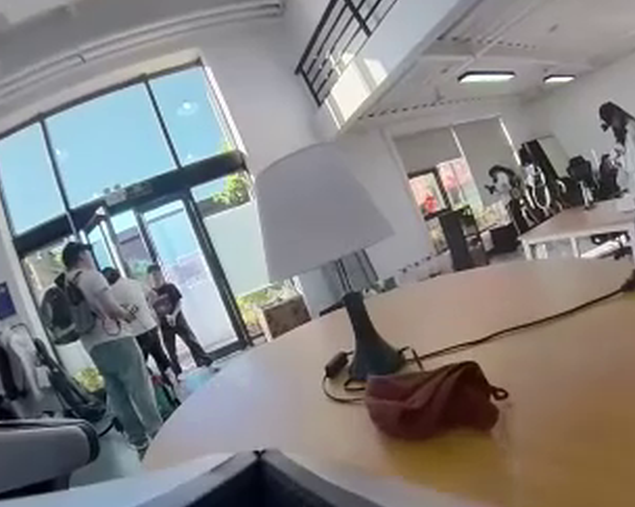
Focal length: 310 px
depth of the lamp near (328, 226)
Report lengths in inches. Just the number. 15.9
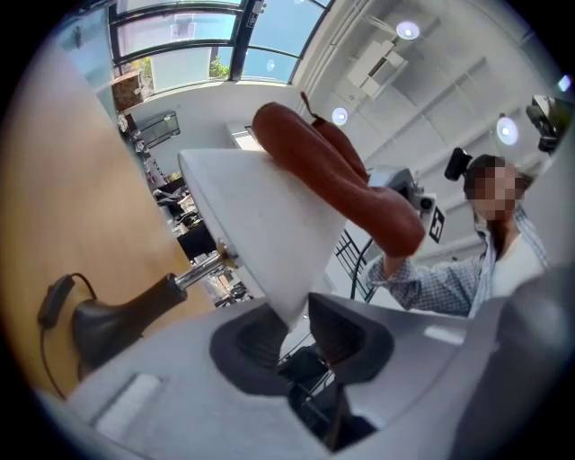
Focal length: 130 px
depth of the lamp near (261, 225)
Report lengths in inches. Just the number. 3.7
